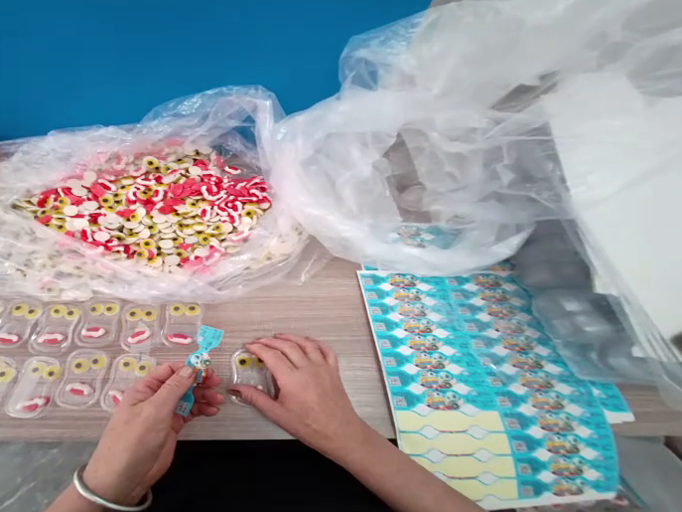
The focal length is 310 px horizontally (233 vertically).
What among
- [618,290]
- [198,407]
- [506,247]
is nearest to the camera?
[198,407]

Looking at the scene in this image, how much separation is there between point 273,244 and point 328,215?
90mm

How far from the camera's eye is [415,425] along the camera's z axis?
37.2 centimetres

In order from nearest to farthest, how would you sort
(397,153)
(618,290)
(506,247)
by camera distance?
(618,290)
(506,247)
(397,153)

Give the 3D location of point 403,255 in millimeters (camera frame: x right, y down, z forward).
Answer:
(64, 0, 408)

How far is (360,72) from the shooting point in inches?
16.69

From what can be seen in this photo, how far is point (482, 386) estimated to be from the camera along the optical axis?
0.425m

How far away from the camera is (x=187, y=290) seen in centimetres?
33.0

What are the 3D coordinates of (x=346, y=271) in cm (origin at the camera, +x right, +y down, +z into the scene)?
(0.3, 3.0, 46.6)

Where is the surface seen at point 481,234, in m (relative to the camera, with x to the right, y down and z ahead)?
(0.177, -0.036, 0.522)

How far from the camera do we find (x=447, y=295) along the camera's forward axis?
49.0 centimetres

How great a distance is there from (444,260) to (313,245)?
155 mm

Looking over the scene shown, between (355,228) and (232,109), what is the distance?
0.874 feet

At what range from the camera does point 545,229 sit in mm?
496

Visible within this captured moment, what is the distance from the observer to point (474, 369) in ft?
1.432

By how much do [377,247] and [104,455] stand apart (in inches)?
14.52

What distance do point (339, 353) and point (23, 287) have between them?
0.431 metres

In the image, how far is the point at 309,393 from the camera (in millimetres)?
292

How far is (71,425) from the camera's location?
24.8 centimetres

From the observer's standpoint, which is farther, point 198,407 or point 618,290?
point 618,290

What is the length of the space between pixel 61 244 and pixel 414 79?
1.720ft

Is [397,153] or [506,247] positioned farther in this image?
[397,153]

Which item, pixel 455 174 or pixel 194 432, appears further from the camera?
pixel 455 174
